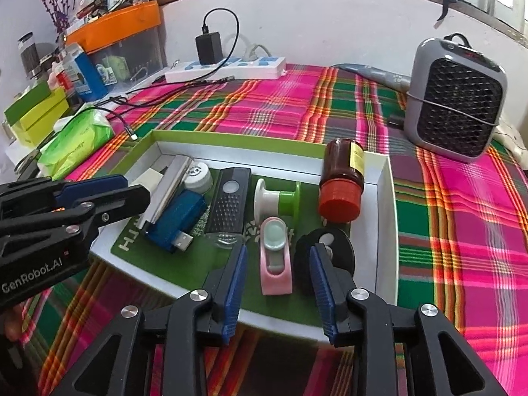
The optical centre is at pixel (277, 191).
Report x, y, z in centimetres for the grey heater, relative to the camera, with axes x right, y down, z forward.
(18.2, -10.3, 16.7)
Where is the red-capped bottle located with respect to the camera? Answer as x, y, z in centimetres, with axes x right, y down, z forward.
(4.2, -0.8, 14.4)
